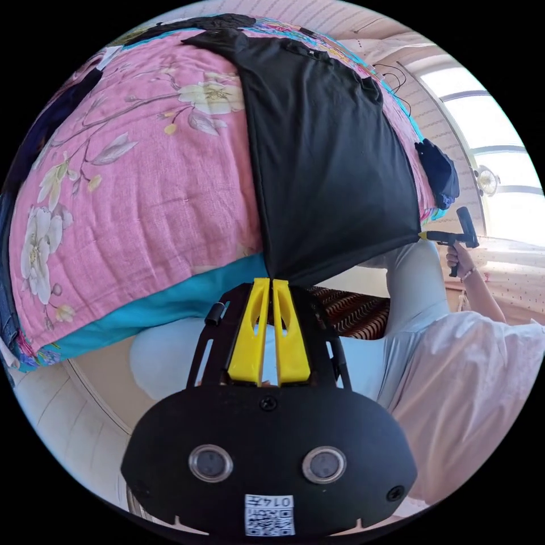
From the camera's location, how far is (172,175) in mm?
130

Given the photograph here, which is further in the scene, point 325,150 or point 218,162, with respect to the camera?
point 325,150

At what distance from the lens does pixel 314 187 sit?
0.200 meters

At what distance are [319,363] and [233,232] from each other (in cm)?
15.5

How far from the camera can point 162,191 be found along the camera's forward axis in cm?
12.9

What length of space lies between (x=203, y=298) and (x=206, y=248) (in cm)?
7.5

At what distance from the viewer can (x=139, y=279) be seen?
0.140 metres

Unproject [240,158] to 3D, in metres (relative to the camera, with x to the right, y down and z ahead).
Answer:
(-0.040, -0.142, 0.158)

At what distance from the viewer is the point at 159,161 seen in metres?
0.121

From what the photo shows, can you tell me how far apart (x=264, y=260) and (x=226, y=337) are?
0.469ft

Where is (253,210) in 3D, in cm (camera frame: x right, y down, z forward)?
(-2.5, -7.9, 17.7)

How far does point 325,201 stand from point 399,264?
0.411 m

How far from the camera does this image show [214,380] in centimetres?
5.6

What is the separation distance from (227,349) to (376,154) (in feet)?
1.478

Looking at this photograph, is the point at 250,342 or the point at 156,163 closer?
the point at 250,342

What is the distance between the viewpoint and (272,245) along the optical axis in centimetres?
19.8

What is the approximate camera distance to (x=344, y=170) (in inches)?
8.54

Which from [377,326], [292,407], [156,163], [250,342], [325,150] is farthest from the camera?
[377,326]

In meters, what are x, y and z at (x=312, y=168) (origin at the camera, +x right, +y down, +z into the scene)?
(0.054, -0.156, 0.193)

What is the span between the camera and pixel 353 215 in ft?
0.782

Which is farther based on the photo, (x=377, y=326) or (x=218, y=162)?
(x=377, y=326)

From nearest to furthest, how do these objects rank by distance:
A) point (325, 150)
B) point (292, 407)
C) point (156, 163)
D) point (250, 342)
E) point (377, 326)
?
point (292, 407), point (250, 342), point (156, 163), point (325, 150), point (377, 326)

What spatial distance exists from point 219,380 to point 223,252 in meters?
0.142
